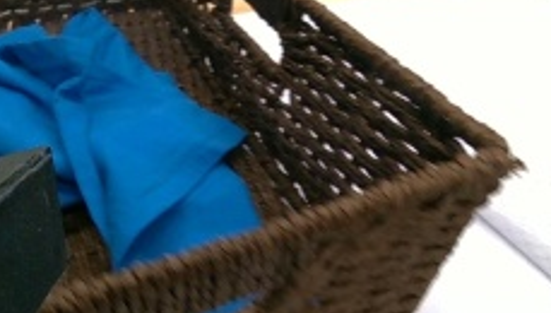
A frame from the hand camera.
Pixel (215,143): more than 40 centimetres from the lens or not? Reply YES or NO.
NO

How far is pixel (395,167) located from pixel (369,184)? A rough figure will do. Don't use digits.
two centimetres

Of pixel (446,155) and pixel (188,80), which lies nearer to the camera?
pixel (446,155)

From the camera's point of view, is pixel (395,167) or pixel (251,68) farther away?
pixel (251,68)

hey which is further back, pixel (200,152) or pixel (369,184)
pixel (200,152)

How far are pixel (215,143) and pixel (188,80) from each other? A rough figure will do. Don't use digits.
ten centimetres

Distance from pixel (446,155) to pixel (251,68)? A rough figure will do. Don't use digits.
sixteen centimetres

